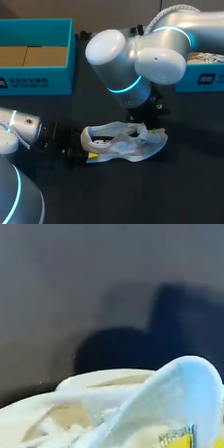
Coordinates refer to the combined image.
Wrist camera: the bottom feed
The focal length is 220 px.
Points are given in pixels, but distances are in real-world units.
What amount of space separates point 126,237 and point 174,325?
0.308ft

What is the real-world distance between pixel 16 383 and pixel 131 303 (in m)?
0.12

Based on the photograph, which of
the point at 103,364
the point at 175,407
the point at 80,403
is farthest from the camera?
the point at 103,364

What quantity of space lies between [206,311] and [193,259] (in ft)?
0.18

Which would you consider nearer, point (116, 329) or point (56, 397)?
point (56, 397)

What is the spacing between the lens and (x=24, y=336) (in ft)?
0.57

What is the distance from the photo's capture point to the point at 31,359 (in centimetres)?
17.3

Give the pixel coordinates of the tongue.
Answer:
(180,395)

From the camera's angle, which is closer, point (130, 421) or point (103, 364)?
point (130, 421)

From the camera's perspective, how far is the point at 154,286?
18.6 centimetres

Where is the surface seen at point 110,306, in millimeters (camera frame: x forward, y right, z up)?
(182, -2, 24)

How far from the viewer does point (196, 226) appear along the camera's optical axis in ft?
0.65

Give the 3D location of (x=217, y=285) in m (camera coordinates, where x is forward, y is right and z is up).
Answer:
(0.189, 0.097, 0.050)

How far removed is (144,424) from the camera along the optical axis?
0.396ft

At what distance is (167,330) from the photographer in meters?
0.18

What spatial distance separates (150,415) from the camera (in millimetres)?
119

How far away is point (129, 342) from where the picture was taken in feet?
0.58

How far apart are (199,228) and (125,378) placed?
16.7 cm
